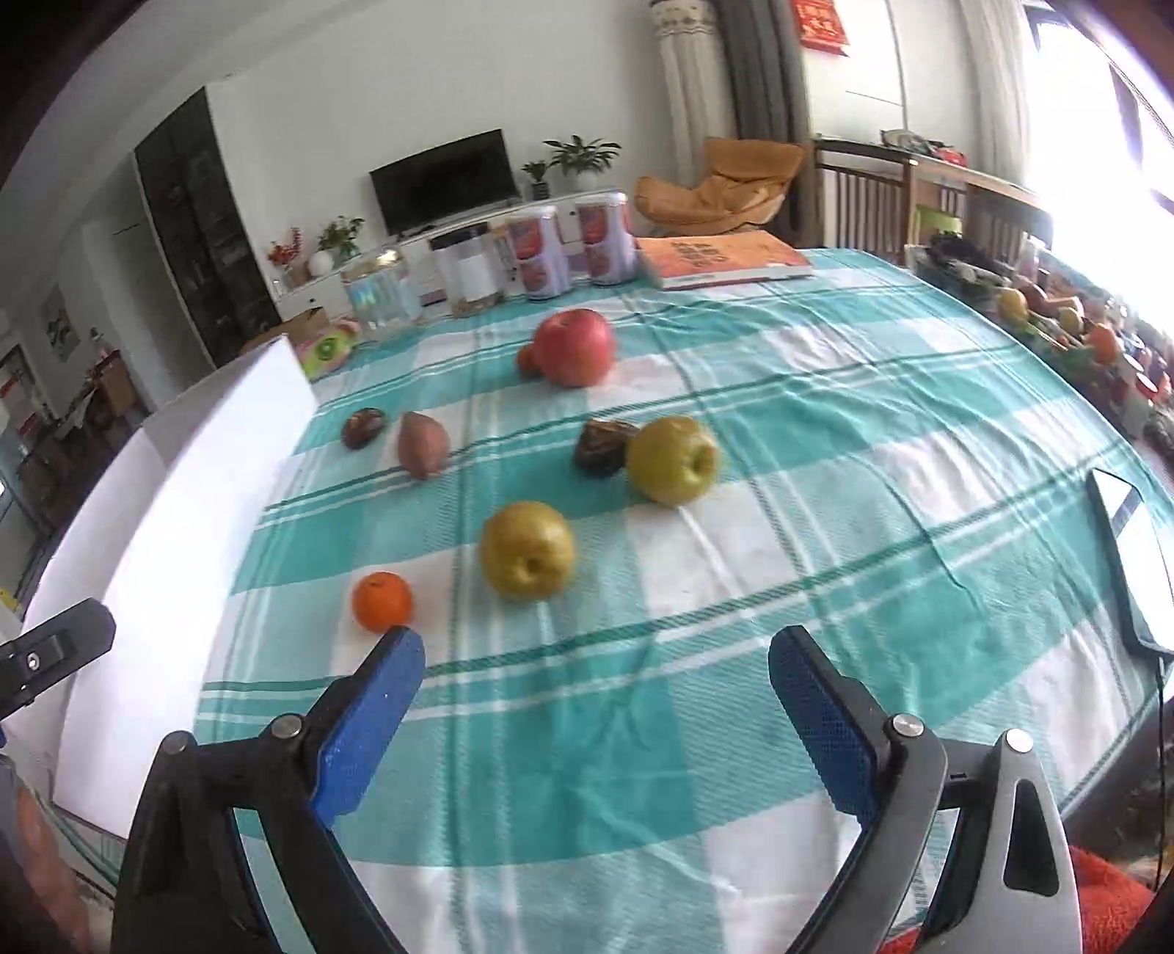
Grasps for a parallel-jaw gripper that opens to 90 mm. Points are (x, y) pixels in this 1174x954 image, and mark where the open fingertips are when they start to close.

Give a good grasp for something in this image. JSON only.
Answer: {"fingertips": [[602, 478], [745, 475]]}

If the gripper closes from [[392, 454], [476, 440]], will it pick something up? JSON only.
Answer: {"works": true}

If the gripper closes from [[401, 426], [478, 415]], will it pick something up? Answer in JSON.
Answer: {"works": false, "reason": "misses"}

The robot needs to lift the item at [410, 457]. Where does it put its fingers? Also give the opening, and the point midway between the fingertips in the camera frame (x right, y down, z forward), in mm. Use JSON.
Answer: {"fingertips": [[394, 465], [467, 445]], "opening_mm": 60, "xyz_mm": [-121, -36, 315]}

